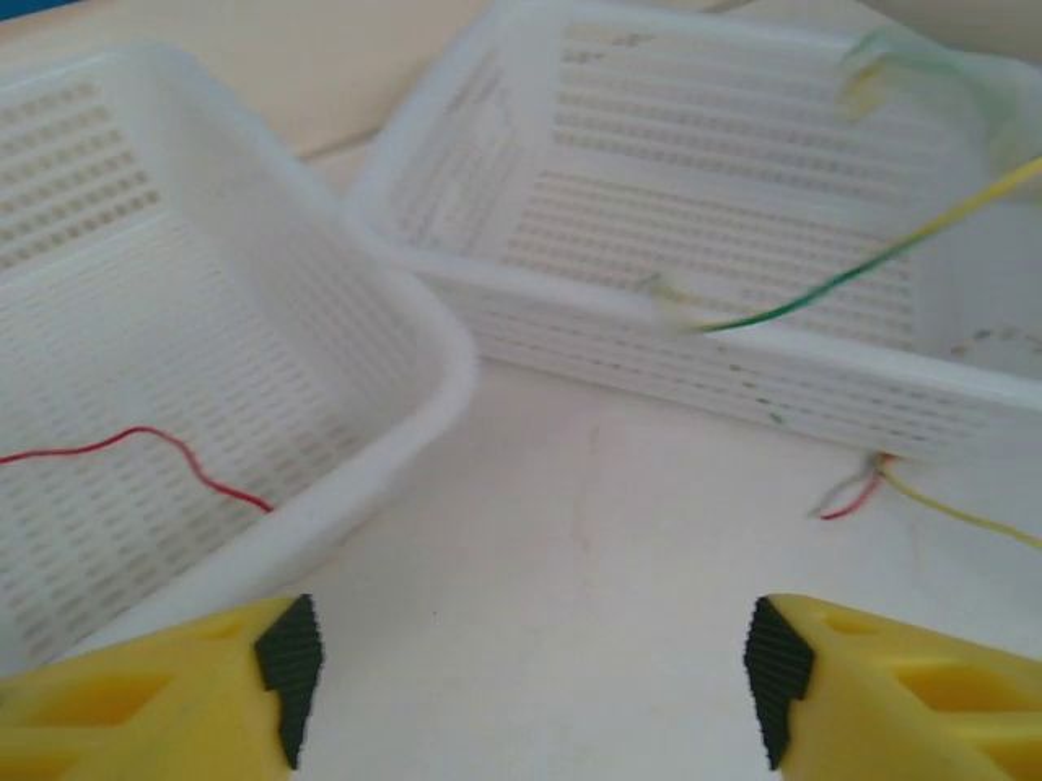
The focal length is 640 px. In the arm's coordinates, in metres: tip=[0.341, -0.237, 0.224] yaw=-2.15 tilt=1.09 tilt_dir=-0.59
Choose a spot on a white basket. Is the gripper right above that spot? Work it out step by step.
White basket: at (189, 293)
Going straight down, the gripper lands at: (528, 777)
Gap right in the image ≈ -0.208 m
Gap up in the image ≈ 0.257 m
Image right, in the arm's axes = (cos(yaw), sin(yaw)) = (cos(-2.15), sin(-2.15)) = (-0.547, -0.837)
Image up, in the arm's axes = (-sin(yaw), cos(yaw)) = (0.837, -0.547)
Move = gap right × image right + gap up × image up = -0.208 × (-0.547, -0.837) + 0.257 × (0.837, -0.547) = (0.329, 0.034) m
New position = tip + move = (0.341, -0.237) + (0.329, 0.034) = (0.670, -0.203) m
Length of the move = √(0.329² + 0.034²) = 0.331 m
Lined up (within 0.02 m)? 0.331 ≥ 0.02, so no
